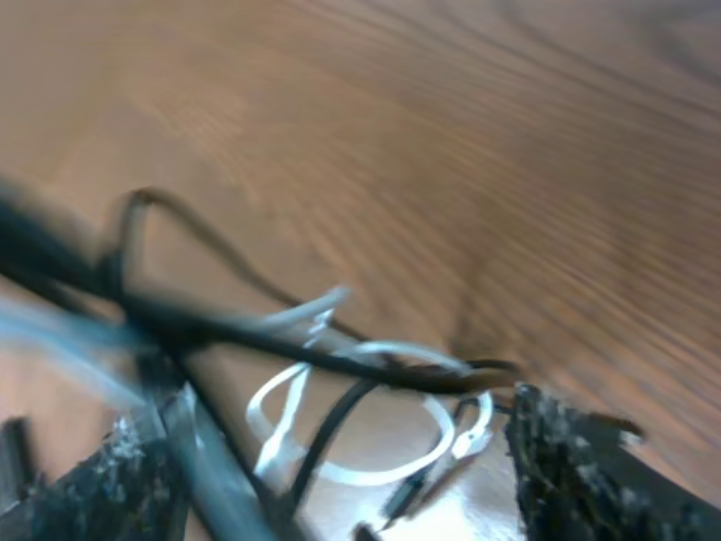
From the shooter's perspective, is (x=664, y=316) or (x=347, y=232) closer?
(x=664, y=316)

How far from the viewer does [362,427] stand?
321 millimetres

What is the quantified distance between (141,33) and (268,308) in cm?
60.0

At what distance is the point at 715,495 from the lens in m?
0.218

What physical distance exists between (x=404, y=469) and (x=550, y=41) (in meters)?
0.299

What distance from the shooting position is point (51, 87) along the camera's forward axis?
2.338 feet

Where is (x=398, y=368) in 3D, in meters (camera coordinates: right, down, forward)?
(0.025, 0.064, 0.321)

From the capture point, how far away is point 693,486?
22.3cm

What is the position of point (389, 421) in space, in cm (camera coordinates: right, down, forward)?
(1.8, 9.6, 31.3)

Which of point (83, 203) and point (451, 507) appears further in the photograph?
point (83, 203)

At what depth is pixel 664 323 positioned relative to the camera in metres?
0.249

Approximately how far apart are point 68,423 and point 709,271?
586 millimetres

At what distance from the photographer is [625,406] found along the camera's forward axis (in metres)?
0.246

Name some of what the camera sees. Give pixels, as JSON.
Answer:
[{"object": "white cable", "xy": [268, 433]}]

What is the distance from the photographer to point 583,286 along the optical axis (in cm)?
27.5

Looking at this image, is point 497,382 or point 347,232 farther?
point 347,232

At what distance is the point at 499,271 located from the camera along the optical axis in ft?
1.000

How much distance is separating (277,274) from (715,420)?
0.993 feet
